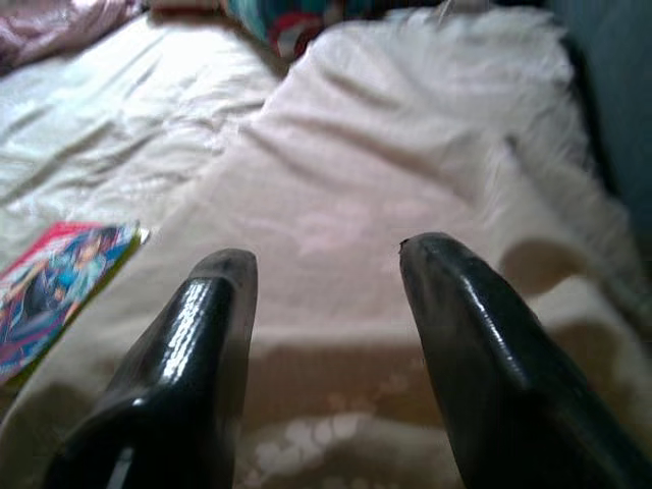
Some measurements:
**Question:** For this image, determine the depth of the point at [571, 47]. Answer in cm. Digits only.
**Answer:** 42.6

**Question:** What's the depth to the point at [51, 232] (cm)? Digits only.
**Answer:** 52.1

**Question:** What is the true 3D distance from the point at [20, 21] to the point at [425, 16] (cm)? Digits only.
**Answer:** 100.1

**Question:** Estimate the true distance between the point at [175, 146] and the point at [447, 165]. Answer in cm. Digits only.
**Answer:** 49.7

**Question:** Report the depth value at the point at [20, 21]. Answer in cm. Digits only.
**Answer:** 102.2

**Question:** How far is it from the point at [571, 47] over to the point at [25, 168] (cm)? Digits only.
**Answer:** 78.8

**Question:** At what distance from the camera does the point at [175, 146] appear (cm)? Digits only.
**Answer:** 65.1

